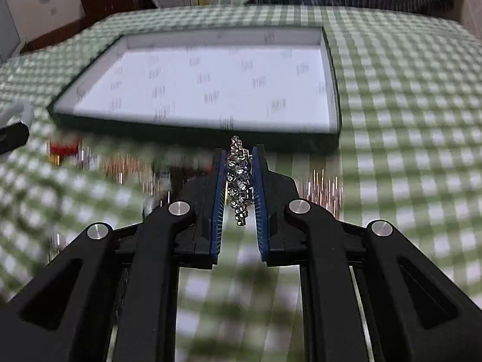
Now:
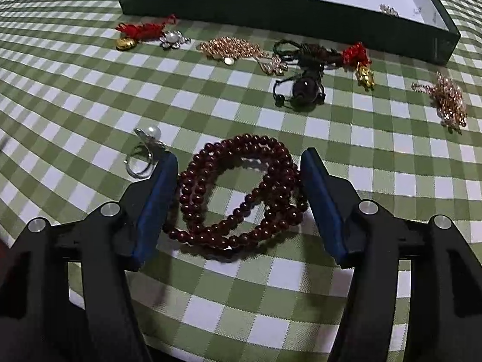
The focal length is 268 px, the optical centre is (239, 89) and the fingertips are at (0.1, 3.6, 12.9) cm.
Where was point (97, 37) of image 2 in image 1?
[36, 152]
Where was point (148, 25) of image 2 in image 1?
[68, 146]
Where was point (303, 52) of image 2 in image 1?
[179, 166]
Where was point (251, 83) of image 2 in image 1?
[130, 200]
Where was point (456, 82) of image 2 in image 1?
[344, 175]
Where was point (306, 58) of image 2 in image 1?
[177, 173]
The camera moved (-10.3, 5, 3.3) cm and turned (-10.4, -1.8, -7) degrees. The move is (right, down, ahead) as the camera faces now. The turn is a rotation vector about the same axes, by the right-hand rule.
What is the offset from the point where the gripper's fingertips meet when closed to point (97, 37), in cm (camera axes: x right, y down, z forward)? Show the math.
In image 1: (36, 152)
Lens distortion: too large to triangulate
Estimated depth ≈ 23.5 cm
Right of the camera ≈ -14.1 cm
Down from the camera ≈ -5.2 cm
From the fingertips = (right, down, depth) − fingertips = (-14.1, -5.2, 23.5) − (0.1, 3.6, 12.9) = (-14.2, -8.8, 10.6) cm
Between the fingers? no
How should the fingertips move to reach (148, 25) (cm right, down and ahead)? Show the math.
In image 1: (68, 146)
Lens distortion: too large to triangulate
Estimated depth ≈ 22.1 cm
Right of the camera ≈ -8.0 cm
Down from the camera ≈ -5.6 cm
From the fingertips = (right, down, depth) − fingertips = (-8.0, -5.6, 22.1) − (0.1, 3.6, 12.9) = (-8.1, -9.2, 9.2) cm
Between the fingers? no
